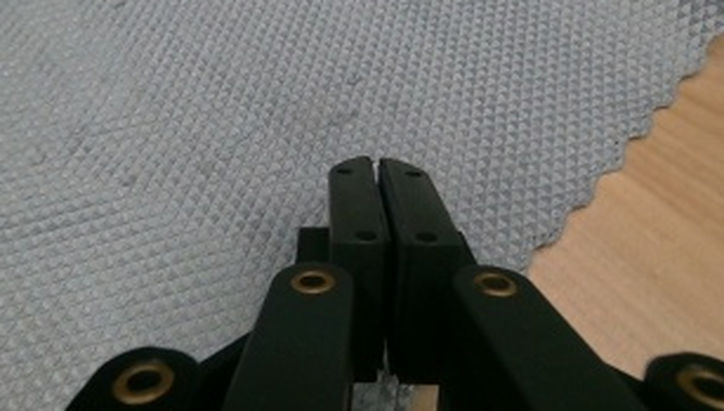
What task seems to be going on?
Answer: The gripper may be about to handle the grey cloth, though it isn't clear.
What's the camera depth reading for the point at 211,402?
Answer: roughly 6.0cm
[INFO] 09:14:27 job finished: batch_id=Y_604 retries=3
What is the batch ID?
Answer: Y_604
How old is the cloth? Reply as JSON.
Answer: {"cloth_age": null, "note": "can't tell from the photo"}
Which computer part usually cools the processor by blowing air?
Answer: A fan
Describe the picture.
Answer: A black gripper with its two fingers closed together is above a grey textured cloth with a wavy edge, lying on a light wooden surface.
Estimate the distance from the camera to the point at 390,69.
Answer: roughly 14.0cm
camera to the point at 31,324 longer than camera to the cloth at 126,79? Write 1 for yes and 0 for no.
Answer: 0
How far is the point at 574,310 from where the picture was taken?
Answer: roughly 11.1cm
